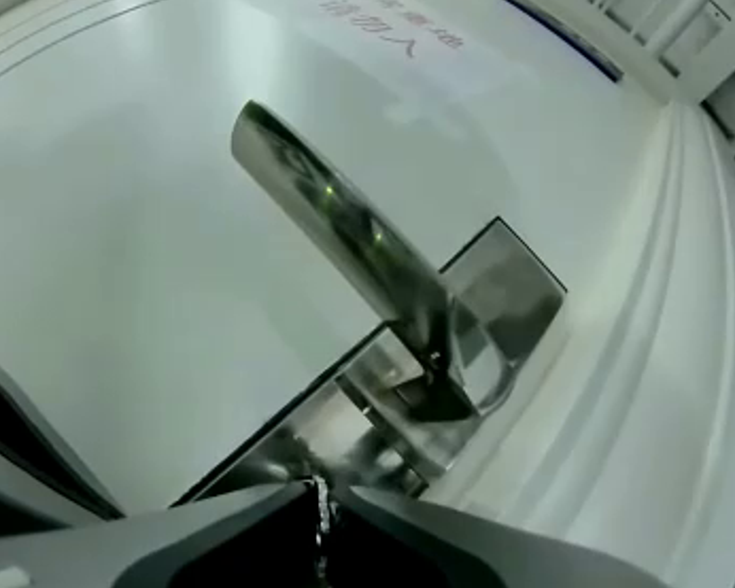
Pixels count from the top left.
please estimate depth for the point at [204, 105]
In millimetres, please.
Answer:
Around 197 millimetres
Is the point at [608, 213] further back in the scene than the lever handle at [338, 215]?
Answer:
Yes
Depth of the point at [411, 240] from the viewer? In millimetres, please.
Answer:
Around 192 millimetres
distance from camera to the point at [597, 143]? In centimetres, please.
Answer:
Around 32.5 centimetres
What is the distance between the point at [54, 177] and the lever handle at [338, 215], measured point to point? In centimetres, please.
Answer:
Around 20.4 centimetres
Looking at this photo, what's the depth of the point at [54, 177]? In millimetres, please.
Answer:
Around 146 millimetres
